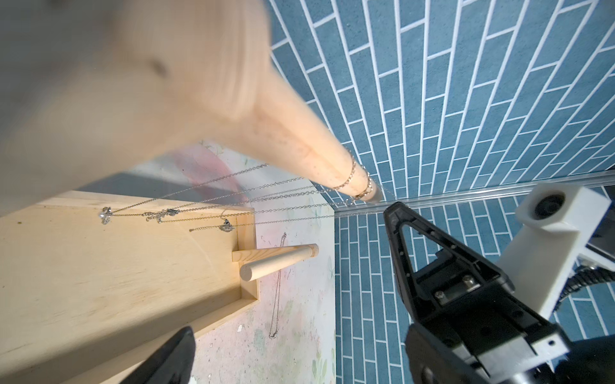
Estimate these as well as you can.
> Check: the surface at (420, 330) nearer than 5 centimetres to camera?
No.
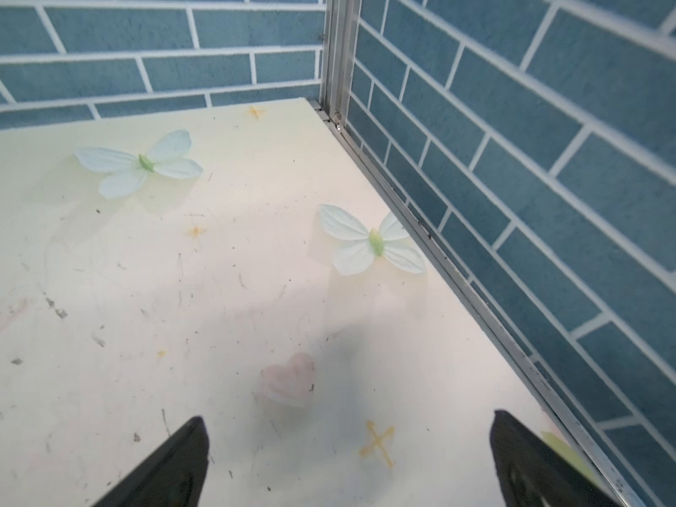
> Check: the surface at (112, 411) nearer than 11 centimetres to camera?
No.
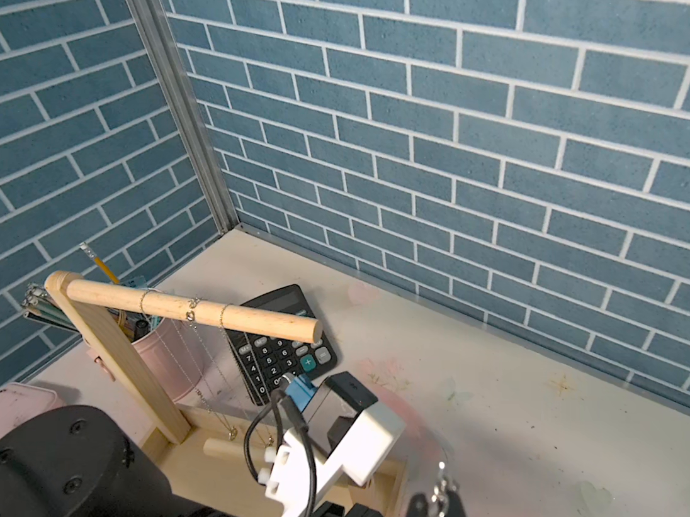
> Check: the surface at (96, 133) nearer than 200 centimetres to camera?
Yes.
